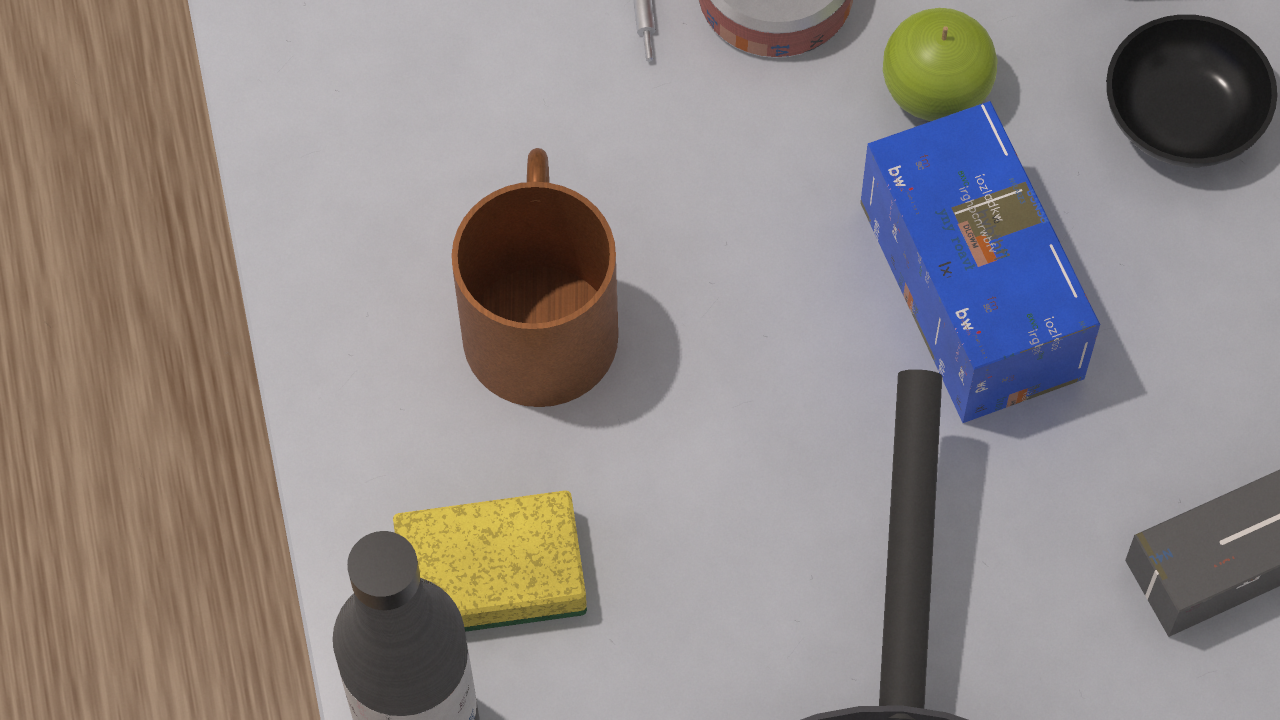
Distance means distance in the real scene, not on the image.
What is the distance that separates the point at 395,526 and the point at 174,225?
3.506 ft

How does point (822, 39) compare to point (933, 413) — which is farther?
point (822, 39)

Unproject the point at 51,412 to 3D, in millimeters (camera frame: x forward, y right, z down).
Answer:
(2560, -466, 42)

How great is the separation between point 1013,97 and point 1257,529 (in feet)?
0.937

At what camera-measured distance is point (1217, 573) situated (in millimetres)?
1583

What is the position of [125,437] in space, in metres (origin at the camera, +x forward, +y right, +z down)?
(2.550, -0.406, 0.061)

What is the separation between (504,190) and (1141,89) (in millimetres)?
363

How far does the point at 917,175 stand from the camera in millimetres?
1640

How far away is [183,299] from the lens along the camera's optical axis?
260.0cm

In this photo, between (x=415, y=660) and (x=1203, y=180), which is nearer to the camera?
(x=415, y=660)

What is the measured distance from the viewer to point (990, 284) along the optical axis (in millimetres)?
1614

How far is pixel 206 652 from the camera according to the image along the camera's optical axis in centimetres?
247.6

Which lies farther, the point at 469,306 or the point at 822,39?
the point at 822,39

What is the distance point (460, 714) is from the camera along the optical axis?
1.514 metres

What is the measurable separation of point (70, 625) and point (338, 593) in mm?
915

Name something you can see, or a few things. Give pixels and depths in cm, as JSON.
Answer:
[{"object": "bowl", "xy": [1191, 90], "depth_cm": 173.2}, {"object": "sponge", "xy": [502, 558], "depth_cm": 160.0}]

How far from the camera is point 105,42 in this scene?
269.9 centimetres

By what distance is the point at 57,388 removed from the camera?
8.426 ft
